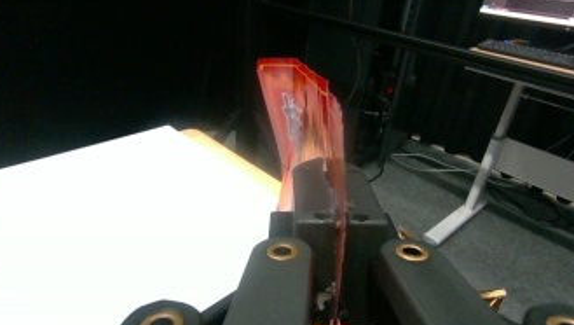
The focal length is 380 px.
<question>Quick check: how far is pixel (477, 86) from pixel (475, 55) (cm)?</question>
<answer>113.7cm</answer>
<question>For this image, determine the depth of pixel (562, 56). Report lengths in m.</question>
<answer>1.230m</answer>
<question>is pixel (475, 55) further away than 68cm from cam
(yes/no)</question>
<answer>yes</answer>
